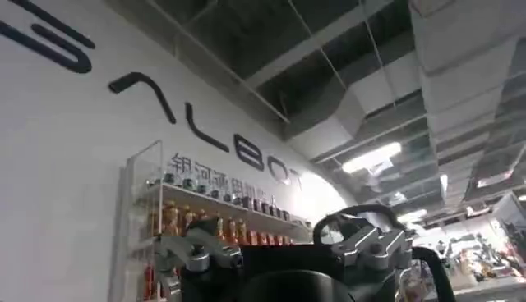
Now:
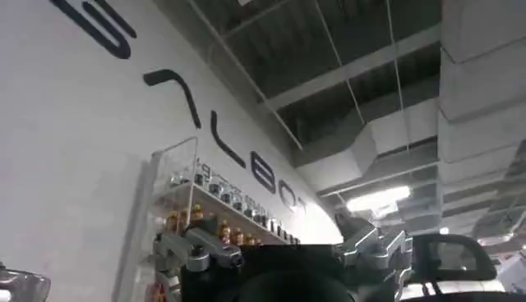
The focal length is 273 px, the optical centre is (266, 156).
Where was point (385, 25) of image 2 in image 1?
out of view
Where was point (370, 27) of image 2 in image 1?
out of view
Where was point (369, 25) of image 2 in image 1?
out of view
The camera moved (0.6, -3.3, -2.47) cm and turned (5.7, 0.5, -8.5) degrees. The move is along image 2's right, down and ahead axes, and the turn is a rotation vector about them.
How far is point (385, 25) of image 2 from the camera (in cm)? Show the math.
Match in image 1: out of view, so can't triangulate
Estimated depth ≈ 249.2 cm
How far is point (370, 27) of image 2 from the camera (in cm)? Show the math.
Match in image 1: out of view, so can't triangulate
Estimated depth ≈ 256.1 cm
